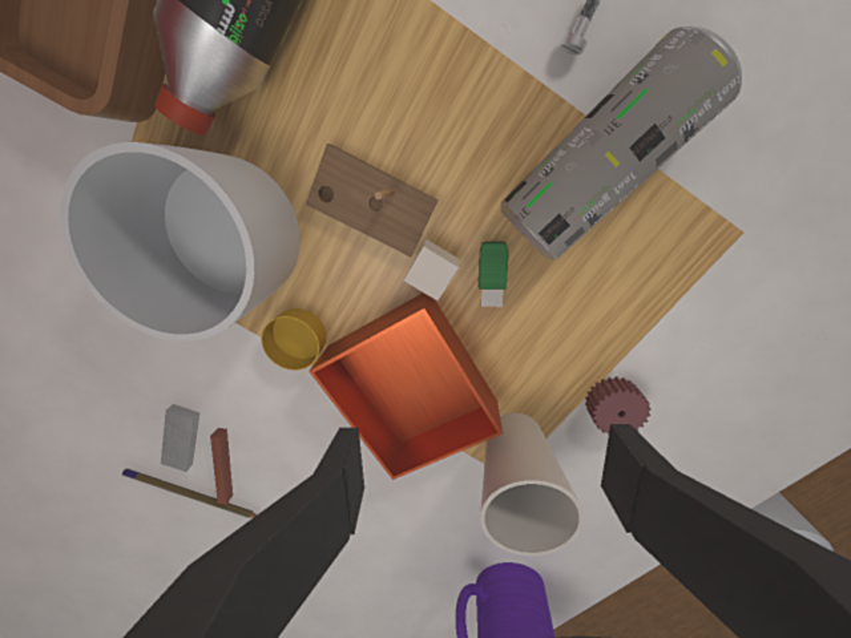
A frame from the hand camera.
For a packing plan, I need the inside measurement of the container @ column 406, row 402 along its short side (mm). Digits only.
97
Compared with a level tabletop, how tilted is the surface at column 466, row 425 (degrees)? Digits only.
90
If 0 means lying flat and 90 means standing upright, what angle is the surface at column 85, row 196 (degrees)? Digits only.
90
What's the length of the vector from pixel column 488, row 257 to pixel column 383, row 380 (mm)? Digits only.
141
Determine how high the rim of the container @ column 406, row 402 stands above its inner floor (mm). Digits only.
43
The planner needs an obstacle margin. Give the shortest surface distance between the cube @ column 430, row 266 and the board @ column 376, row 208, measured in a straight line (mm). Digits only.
3
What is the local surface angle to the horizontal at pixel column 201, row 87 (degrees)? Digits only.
47
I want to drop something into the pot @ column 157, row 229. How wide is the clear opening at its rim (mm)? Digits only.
108
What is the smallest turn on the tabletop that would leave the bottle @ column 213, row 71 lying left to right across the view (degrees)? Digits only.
53
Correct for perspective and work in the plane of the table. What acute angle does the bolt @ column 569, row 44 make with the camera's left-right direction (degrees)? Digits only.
68
